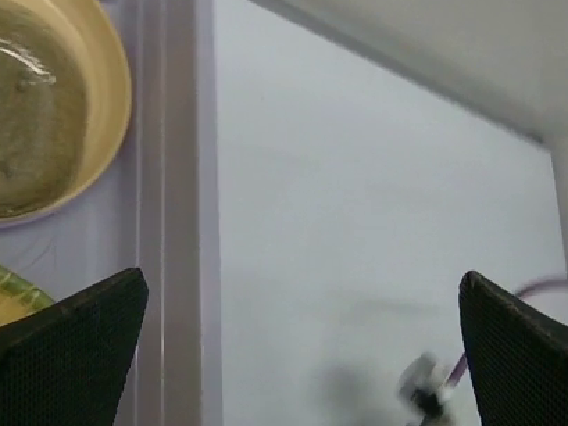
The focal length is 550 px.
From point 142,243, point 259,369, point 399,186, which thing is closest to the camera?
point 142,243

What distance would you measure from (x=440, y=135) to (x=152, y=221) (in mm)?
479

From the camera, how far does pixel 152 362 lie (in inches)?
13.91

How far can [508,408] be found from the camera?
4.08 inches

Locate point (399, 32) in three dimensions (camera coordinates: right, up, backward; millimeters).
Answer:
(138, 216, -647)

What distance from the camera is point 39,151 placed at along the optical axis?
0.37 meters

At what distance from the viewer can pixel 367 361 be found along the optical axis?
0.55 meters

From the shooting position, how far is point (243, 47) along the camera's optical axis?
0.54 meters

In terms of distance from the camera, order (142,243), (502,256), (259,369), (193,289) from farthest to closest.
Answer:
(502,256) → (259,369) → (142,243) → (193,289)

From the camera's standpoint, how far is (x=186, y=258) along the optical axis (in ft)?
1.12

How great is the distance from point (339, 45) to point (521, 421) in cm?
58.9

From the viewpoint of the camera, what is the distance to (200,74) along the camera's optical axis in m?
0.36

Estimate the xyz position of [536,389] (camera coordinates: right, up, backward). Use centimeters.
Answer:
(4.3, -3.0, -9.0)

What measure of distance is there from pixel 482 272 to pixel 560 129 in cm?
35.1

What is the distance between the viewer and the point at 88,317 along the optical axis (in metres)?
0.12

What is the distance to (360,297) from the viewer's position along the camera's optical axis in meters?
0.57

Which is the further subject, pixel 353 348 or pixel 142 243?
pixel 353 348

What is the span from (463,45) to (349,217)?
10.89 inches

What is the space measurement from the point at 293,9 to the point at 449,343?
1.406 feet

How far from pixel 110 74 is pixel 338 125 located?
0.27 m

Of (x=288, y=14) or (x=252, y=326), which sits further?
(x=288, y=14)

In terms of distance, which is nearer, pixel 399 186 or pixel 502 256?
pixel 399 186

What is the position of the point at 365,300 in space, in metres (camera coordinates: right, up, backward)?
(0.087, -0.092, -0.572)
